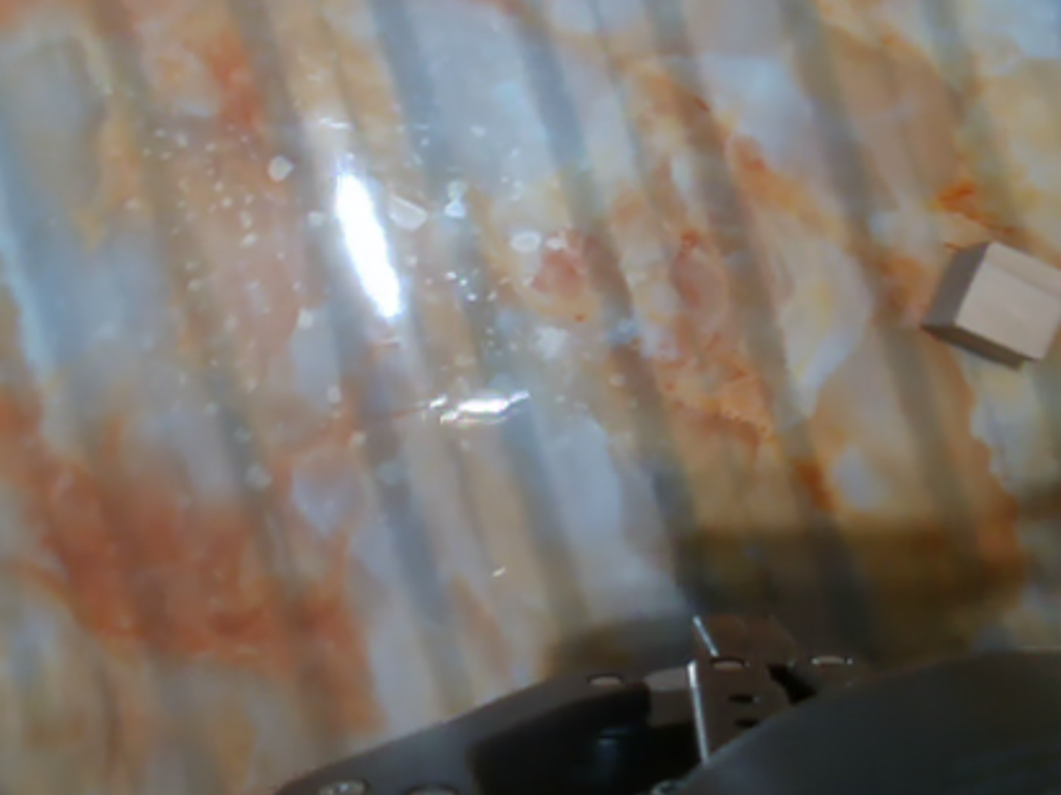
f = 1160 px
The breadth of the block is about 0.04 meters.
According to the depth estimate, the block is 0.37 meters from the camera.
